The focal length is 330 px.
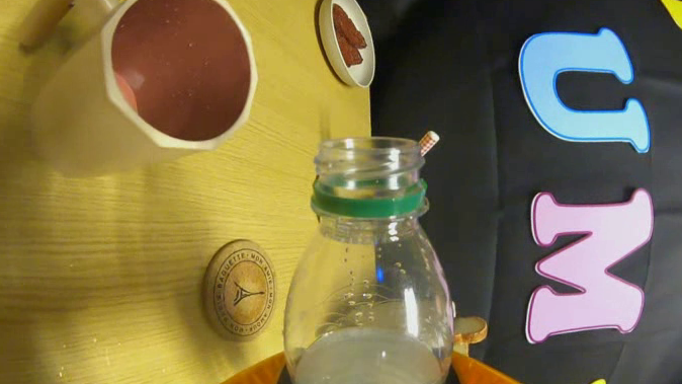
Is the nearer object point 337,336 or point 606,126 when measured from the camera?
point 337,336

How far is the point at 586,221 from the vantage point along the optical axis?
547 millimetres

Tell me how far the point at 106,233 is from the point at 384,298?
0.540 feet

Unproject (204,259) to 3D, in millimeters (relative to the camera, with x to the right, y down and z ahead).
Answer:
(-103, 56, 229)

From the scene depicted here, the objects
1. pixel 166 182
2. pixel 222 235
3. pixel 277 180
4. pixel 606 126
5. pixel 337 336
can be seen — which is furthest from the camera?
pixel 606 126

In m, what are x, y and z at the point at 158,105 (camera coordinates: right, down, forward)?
(-0.103, -0.057, 0.161)

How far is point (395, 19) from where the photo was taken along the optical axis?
2.434 ft

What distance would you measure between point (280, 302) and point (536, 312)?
574 millimetres

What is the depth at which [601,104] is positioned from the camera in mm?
535

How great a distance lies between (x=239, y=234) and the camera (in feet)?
0.90

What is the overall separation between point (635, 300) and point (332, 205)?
82.1cm

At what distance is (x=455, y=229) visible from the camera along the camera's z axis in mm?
649

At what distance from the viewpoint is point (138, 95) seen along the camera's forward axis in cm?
16.3

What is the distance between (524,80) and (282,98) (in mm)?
535

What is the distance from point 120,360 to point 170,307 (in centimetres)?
5.8

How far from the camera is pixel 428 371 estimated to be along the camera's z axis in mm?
87

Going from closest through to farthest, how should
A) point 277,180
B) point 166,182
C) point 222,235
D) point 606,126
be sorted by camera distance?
point 166,182, point 222,235, point 277,180, point 606,126

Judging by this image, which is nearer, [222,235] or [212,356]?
[212,356]

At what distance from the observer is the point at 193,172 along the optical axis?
0.23 metres

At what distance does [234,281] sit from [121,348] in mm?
116

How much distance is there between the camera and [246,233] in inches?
11.06

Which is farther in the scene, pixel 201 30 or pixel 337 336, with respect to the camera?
pixel 201 30

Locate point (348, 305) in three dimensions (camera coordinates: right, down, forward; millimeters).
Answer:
(2, 36, 88)
